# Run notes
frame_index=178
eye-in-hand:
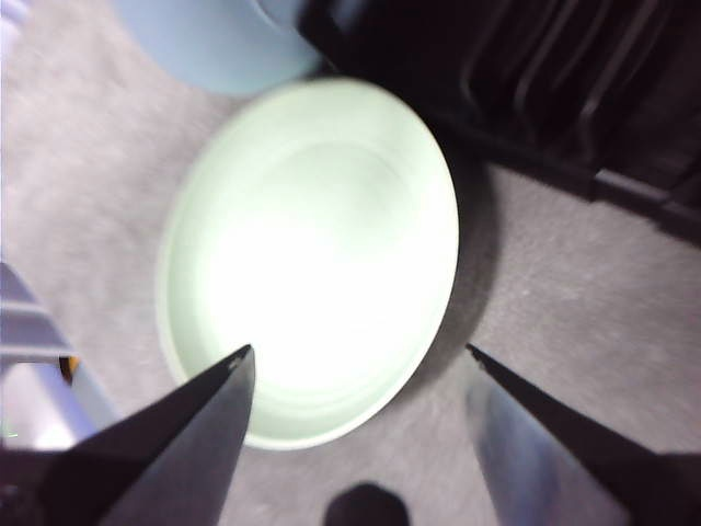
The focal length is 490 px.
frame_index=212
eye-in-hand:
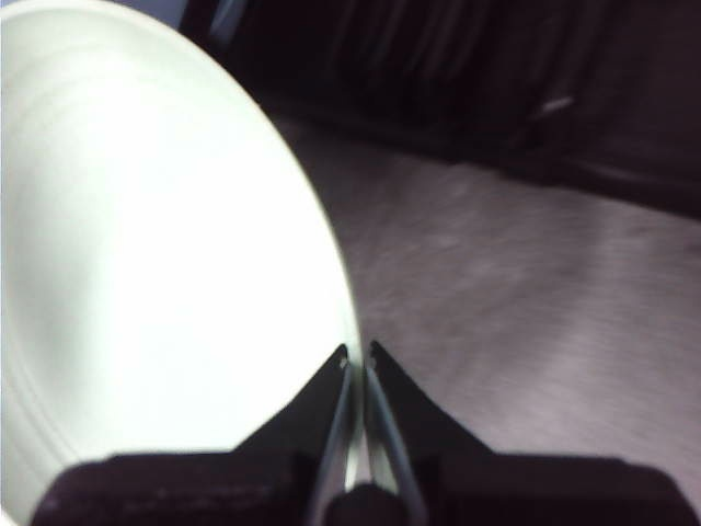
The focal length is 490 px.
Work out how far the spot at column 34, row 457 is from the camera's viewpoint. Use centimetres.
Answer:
~20.4 cm
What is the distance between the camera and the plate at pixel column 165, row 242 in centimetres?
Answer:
~19.0 cm
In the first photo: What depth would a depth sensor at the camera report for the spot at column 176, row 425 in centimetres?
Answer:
~8.7 cm
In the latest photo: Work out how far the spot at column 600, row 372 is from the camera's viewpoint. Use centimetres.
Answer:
~22.9 cm
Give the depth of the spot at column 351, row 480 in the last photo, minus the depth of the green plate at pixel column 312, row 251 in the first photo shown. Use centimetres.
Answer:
-17.6 cm
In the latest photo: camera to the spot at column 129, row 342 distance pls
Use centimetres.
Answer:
~20.4 cm
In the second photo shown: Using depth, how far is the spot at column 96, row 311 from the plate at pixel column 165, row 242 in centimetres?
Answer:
~4.9 cm
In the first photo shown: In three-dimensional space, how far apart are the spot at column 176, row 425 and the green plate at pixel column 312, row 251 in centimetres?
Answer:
~21.3 cm
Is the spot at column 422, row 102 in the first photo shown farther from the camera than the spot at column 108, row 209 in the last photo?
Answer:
Yes
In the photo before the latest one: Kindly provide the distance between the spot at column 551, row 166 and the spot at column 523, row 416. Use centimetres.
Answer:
~14.7 cm
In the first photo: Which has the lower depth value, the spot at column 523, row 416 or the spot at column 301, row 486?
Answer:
The spot at column 523, row 416
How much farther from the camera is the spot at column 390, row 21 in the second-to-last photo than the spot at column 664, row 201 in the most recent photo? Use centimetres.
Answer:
7.4 cm
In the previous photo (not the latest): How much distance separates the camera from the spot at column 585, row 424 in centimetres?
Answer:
~9.0 cm
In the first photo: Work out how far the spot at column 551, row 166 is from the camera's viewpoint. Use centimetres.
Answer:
~21.3 cm
